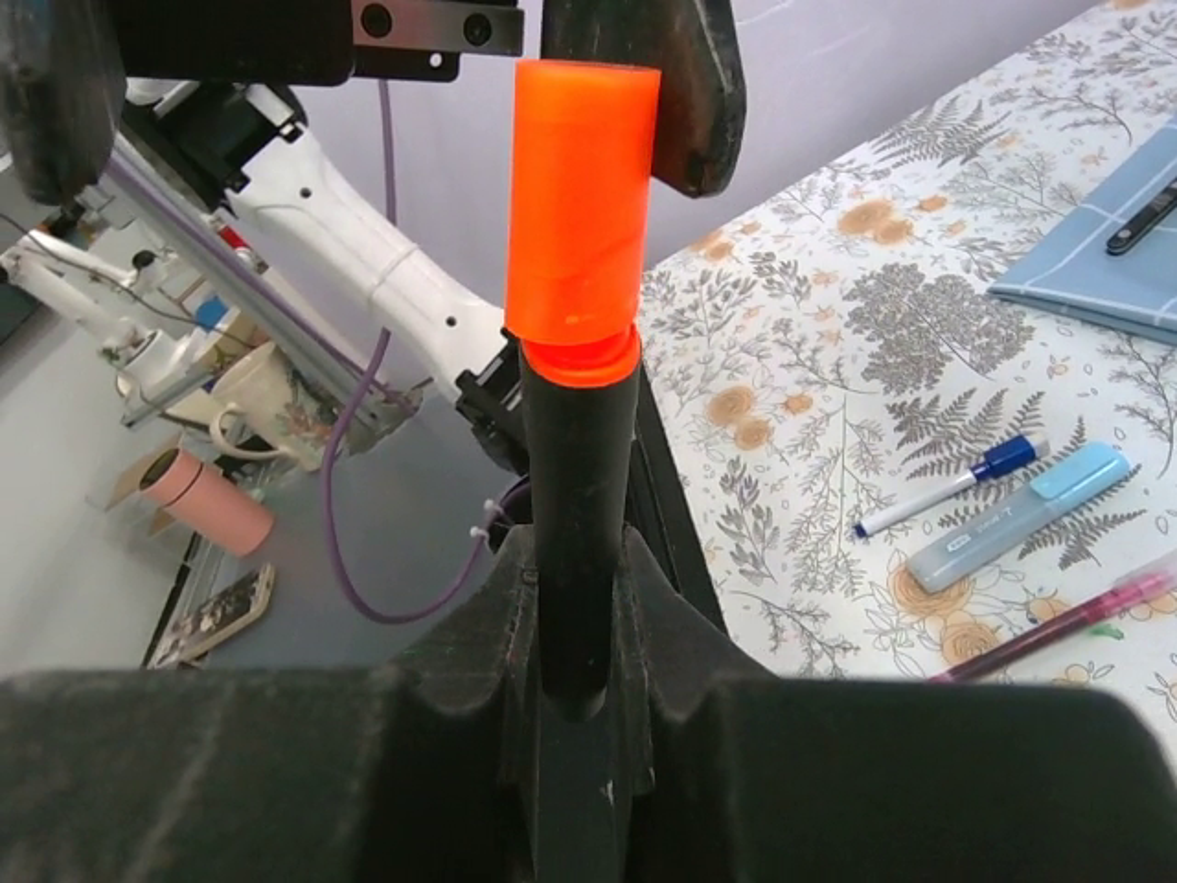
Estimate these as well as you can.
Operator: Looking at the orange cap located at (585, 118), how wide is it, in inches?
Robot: 0.6
